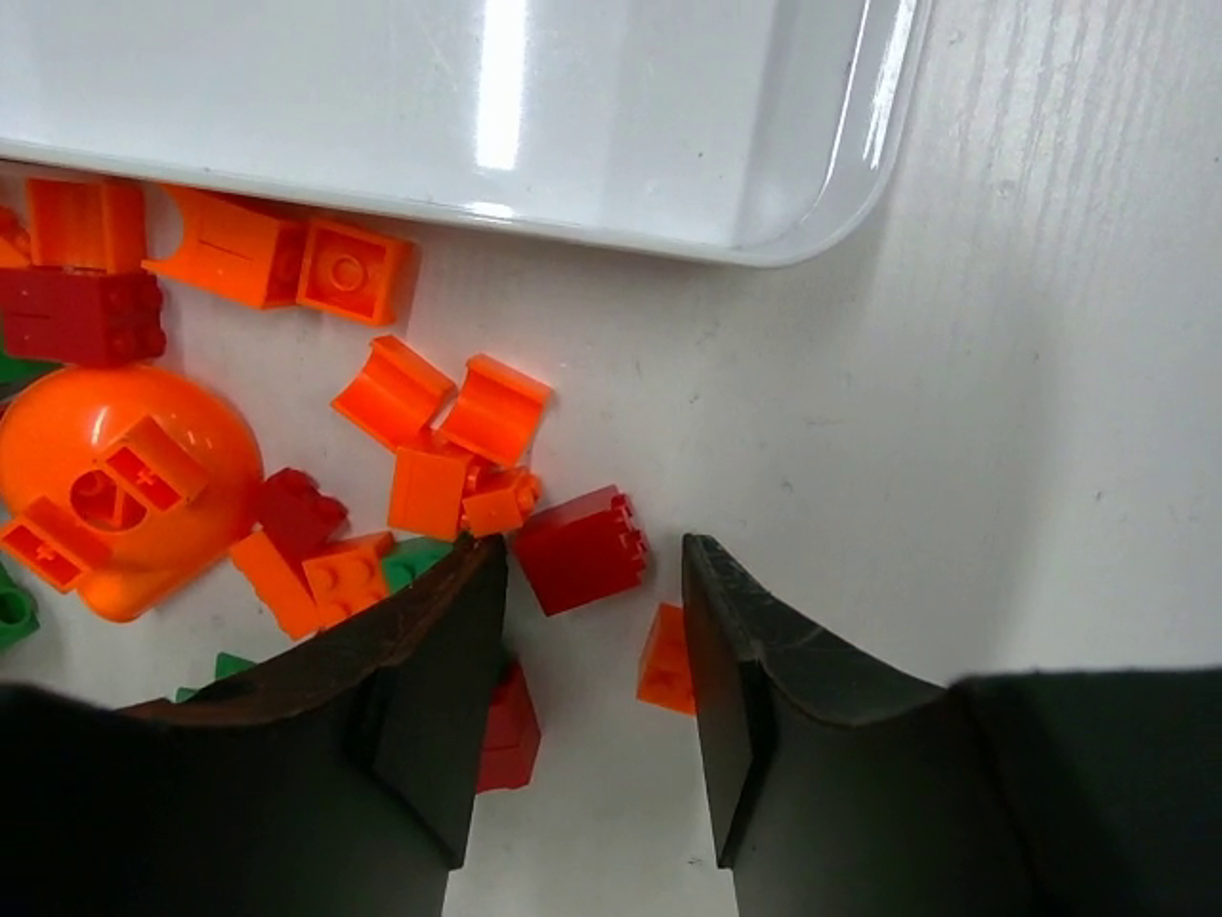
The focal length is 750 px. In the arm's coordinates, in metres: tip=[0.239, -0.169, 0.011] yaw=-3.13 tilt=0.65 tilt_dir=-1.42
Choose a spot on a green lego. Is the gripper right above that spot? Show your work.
Green lego: at (20, 612)
Spot straight below the gripper: (587, 550)
Gap right in the image ≈ -0.125 m
Gap up in the image ≈ -0.018 m
Image right, in the arm's axes = (cos(yaw), sin(yaw)) = (cos(-3.13), sin(-3.13)) = (-1.000, -0.012)
Image up, in the arm's axes = (-sin(yaw), cos(yaw)) = (0.012, -1.000)
Move = gap right · image right + gap up · image up = -0.125 · (-1.000, -0.012) + (-0.018) · (0.012, -1.000) = (0.125, 0.019) m
New position = tip + move = (0.239, -0.169) + (0.125, 0.019) = (0.364, -0.150) m
Distance to move = √(0.125² + 0.019²) = 0.126 m
Lined up (within 0.02 m)? 0.126 ≥ 0.02, so no
